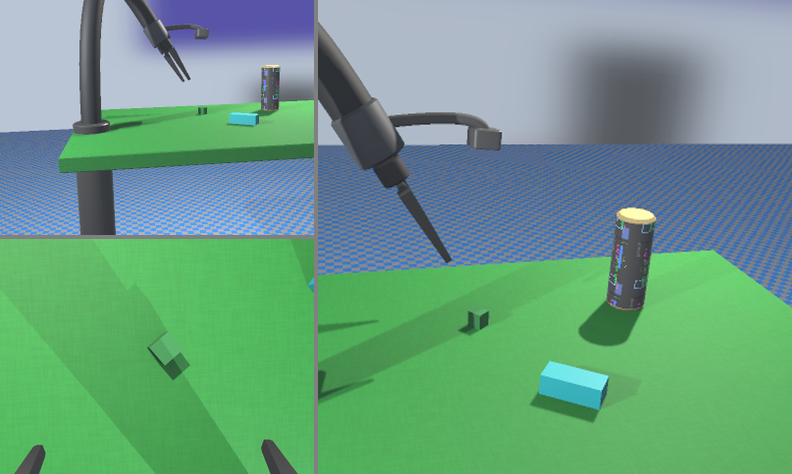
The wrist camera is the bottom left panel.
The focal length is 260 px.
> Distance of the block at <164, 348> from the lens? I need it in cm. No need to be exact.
20
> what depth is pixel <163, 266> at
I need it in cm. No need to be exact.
22
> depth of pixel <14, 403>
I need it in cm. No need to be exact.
21
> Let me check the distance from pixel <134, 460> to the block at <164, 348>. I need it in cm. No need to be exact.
10
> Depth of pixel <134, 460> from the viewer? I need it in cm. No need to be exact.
22
